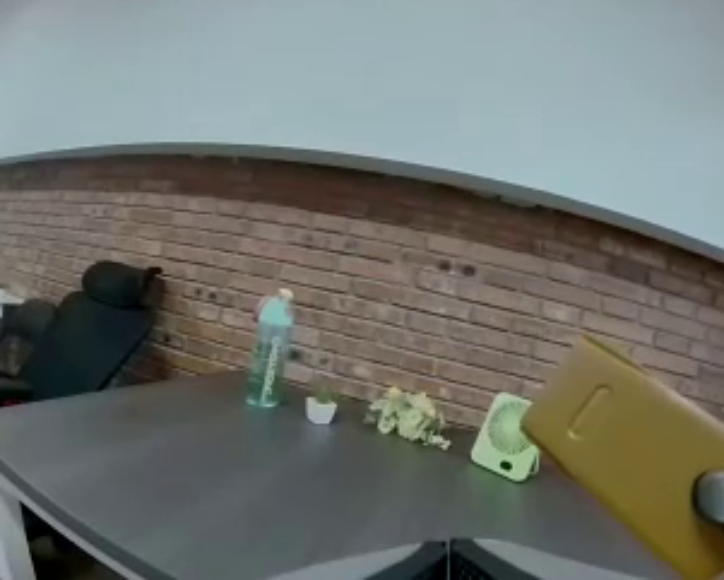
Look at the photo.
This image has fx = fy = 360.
Say the depth of point column 205, row 73. I need it in inches.
=> About 49 inches.
Say the depth of point column 184, row 446. I need it in inches.
=> About 21 inches.
Say the depth of point column 417, row 290. I need it in inches.
=> About 42 inches.
Say the depth of point column 674, row 444. I need it in inches.
=> About 5 inches.
